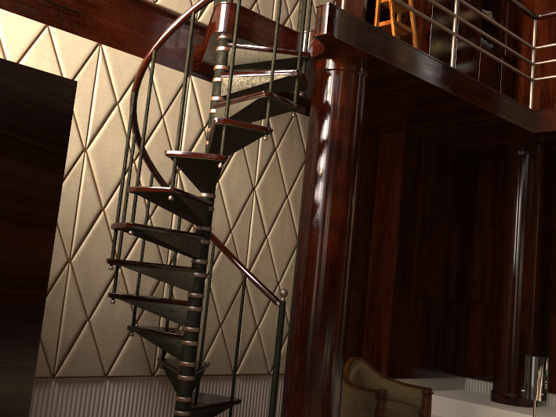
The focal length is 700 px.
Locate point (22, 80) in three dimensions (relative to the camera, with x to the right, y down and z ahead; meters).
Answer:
(-0.80, -0.40, 2.18)

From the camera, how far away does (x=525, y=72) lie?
19.3 ft

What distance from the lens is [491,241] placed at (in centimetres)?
574

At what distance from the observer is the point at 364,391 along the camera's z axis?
13.4ft

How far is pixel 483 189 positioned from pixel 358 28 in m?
2.73

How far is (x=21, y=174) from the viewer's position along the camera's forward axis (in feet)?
7.13

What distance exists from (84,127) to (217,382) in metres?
1.75

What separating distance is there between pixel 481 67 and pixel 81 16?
331cm

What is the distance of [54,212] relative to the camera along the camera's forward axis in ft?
7.37

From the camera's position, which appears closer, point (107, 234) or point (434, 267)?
point (107, 234)

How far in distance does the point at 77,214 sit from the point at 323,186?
1.30 meters

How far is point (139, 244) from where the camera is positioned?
388cm

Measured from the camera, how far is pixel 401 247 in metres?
5.15

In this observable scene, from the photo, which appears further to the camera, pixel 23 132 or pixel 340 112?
pixel 340 112

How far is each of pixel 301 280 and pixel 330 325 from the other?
0.91 feet

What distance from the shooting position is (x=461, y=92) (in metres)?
4.28

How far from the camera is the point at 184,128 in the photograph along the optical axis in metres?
4.11

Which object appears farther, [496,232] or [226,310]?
[496,232]

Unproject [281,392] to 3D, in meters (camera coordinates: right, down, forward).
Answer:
(0.02, 1.22, 4.65)

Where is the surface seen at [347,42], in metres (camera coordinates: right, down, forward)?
(0.36, -0.85, 3.53)

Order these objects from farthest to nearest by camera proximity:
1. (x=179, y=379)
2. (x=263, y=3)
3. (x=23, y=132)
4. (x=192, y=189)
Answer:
1. (x=263, y=3)
2. (x=192, y=189)
3. (x=179, y=379)
4. (x=23, y=132)

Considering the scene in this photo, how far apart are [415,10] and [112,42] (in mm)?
1747

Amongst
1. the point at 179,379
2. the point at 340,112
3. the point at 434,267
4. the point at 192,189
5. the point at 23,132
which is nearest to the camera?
the point at 23,132
